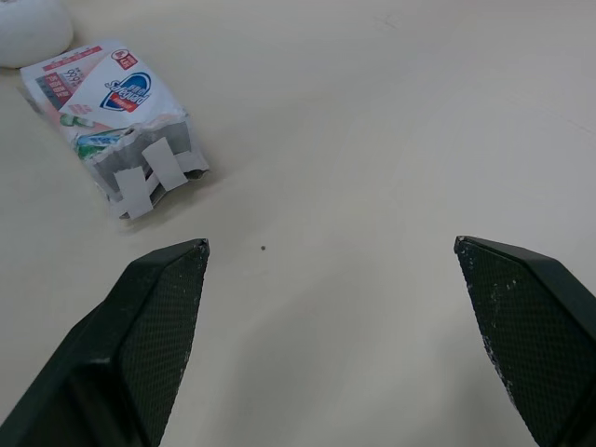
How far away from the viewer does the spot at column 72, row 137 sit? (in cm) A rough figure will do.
17
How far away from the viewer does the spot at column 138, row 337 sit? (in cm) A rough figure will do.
6
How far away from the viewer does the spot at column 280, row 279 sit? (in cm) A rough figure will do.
14
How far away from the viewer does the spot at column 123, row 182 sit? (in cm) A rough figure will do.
16
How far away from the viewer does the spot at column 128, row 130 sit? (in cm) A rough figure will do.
16
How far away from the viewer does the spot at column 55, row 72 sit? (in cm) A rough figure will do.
20
